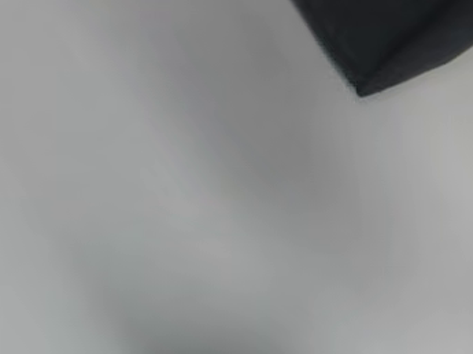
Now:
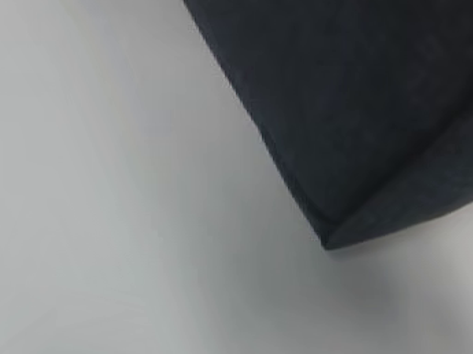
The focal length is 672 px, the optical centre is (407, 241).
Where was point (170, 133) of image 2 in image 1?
[215, 1]
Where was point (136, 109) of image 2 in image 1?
out of view
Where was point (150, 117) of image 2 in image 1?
out of view
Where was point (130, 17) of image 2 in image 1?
out of view
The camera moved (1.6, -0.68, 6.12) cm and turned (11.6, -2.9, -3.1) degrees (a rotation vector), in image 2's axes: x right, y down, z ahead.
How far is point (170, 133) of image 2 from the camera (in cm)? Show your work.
In image 1: (215, 1)
Lens distortion: small
Without the rotation = (215, 1) rotated by (-11.6, 2.9, 3.1) degrees = (269, 139)
Shift in x = 269 - 170 = 99 px
Pixels from centre = 269 - 407 = -138 px
Depth = (focal length * move right - pixels from centre * move ahead) / shift = (672 * 1.6 - (-138) * 6.12) / 99 = (1075.2 - (-844.56)) / 99 = 1919.76 / 99 = 19.4 cm
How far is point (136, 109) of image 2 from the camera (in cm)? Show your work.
In image 1: out of view, so can't triangulate
Estimated depth: about 19.4 cm
